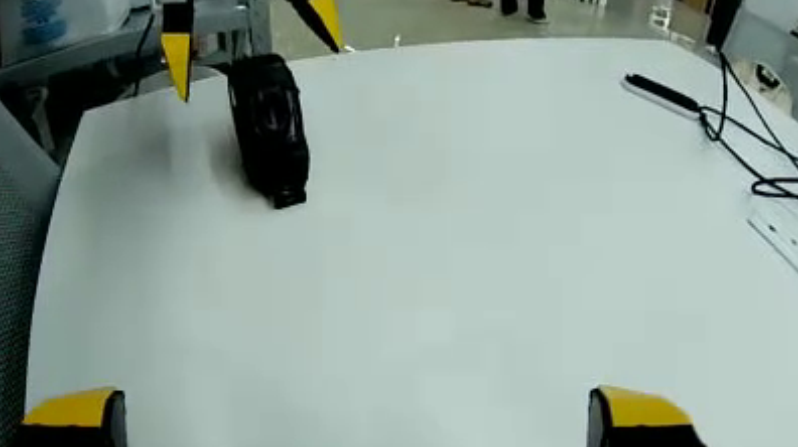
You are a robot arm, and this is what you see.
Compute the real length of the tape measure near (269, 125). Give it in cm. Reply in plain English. The longest side of the tape measure near (269, 125) is approximately 11.1cm.
